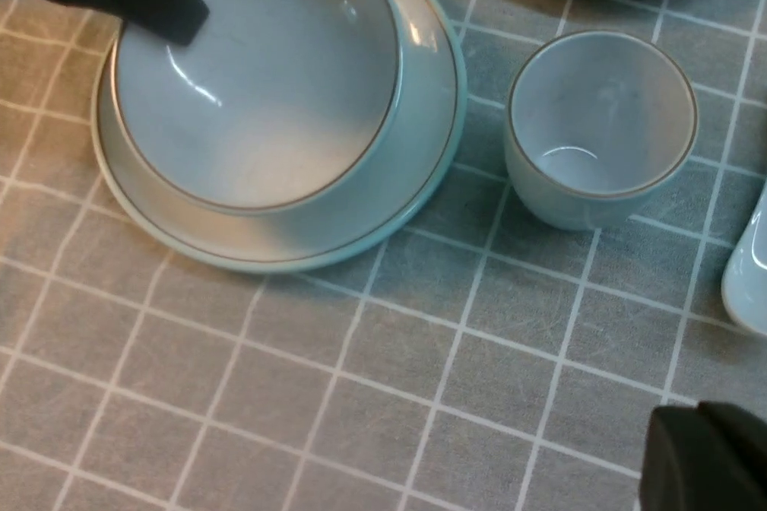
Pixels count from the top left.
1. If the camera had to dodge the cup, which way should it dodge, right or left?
left
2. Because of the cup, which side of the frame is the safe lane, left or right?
left
